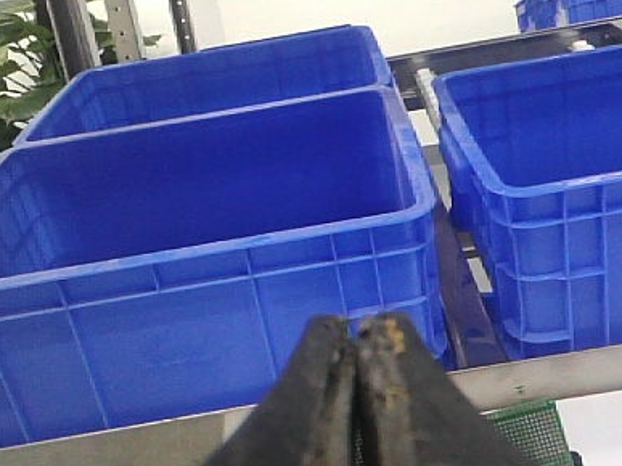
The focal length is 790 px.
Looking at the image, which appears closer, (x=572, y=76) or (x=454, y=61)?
(x=572, y=76)

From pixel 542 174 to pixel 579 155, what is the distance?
46 mm

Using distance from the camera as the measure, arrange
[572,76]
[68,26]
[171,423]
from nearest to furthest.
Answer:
[171,423] < [572,76] < [68,26]

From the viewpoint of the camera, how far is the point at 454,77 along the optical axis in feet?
2.766

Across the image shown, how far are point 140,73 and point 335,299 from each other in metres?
0.692

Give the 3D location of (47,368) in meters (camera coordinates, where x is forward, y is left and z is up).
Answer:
(0.630, 0.202, -0.104)

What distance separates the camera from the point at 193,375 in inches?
25.15

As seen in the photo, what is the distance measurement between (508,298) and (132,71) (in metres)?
0.745

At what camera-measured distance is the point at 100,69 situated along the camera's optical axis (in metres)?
1.180

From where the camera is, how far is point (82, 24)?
134.7 centimetres

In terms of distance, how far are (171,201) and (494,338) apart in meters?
0.416

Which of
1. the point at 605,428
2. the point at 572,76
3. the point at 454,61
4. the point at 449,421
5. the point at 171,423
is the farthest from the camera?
the point at 454,61

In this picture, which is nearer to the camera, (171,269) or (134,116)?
(171,269)

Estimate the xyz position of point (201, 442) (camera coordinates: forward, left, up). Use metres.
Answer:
(0.653, 0.087, -0.168)

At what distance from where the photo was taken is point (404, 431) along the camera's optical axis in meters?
0.087

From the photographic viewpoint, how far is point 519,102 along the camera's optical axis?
0.850m

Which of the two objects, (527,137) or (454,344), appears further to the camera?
(527,137)

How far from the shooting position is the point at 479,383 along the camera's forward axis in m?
0.634

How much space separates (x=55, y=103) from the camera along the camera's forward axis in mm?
1062

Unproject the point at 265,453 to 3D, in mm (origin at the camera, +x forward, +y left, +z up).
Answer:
(82, 4, -22)

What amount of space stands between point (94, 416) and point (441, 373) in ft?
1.970

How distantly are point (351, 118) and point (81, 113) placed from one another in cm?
46.7

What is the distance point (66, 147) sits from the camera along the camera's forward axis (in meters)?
0.880
